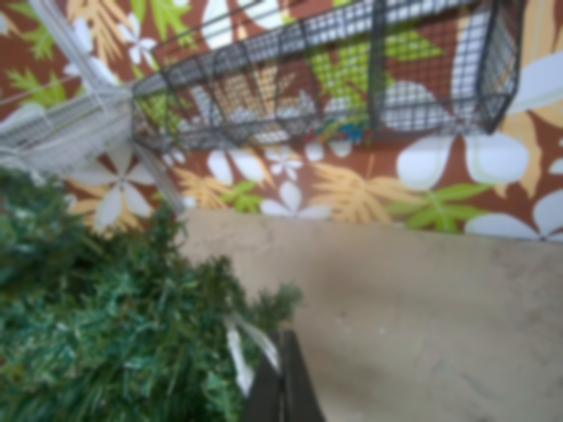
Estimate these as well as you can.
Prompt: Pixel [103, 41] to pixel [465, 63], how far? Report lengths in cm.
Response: 73.7cm

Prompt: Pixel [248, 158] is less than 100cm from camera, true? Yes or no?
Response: Yes

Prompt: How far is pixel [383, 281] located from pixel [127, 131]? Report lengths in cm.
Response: 65.9cm

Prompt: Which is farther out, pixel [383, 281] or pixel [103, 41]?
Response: Pixel [103, 41]

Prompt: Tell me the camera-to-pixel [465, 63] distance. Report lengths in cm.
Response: 32.8cm

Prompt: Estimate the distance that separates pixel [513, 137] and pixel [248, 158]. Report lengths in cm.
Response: 50.5cm

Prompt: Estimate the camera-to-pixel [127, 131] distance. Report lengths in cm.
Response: 57.1cm

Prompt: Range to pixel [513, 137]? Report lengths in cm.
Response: 36.2cm

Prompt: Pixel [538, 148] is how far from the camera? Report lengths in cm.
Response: 35.9cm

